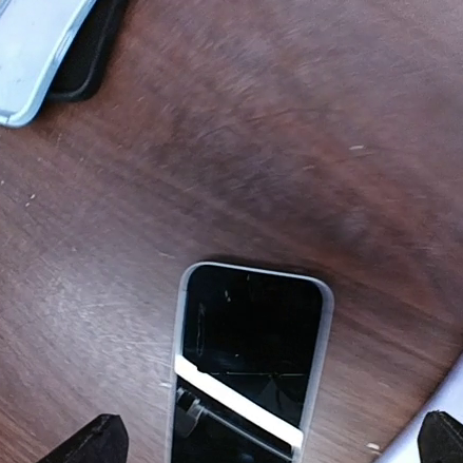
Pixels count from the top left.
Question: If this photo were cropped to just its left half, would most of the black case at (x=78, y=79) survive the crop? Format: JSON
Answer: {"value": "yes"}

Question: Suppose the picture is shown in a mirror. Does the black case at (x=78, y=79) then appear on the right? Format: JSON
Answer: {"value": "yes"}

